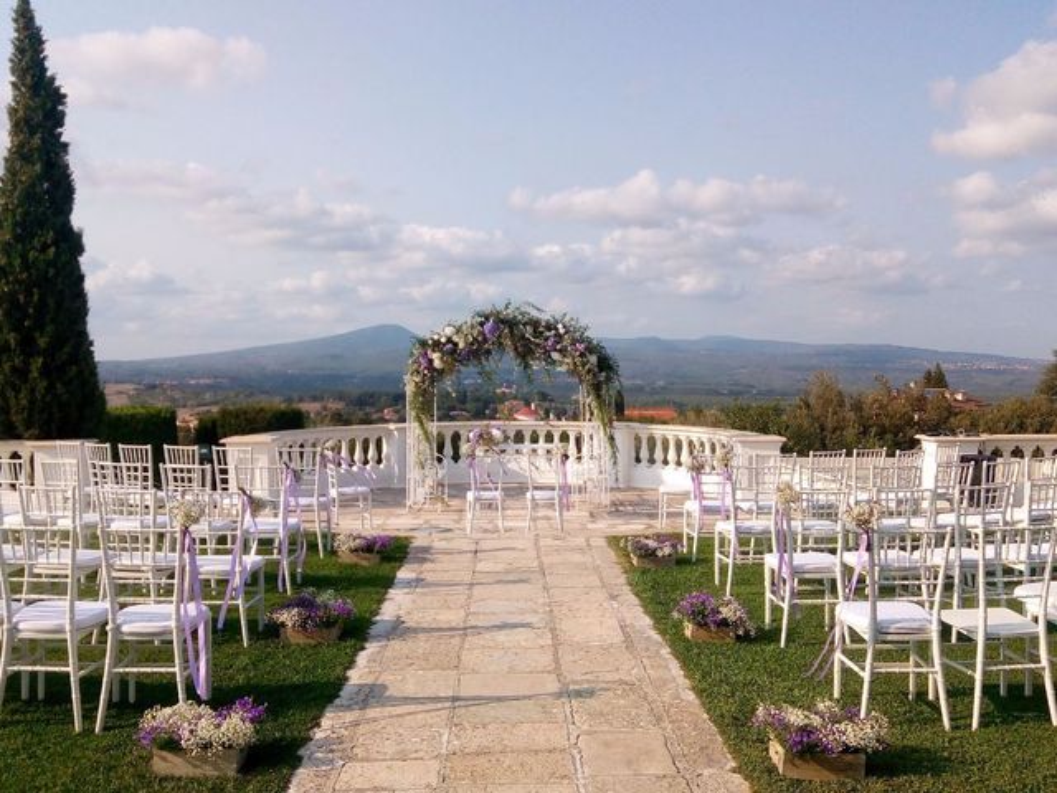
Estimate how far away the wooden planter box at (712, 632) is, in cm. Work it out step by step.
Edge pixels: (682, 630), (735, 639)
Physical span ≈ 34.5 cm
Span in pixels = √((735 − 682)² + (639 − 630)²) = 54 px
Focal length ≈ 970 px
Distance from the camera = focal length × physical span ÷ span in pixels = 970 × 34.5 ÷ 54 = 619.7 cm
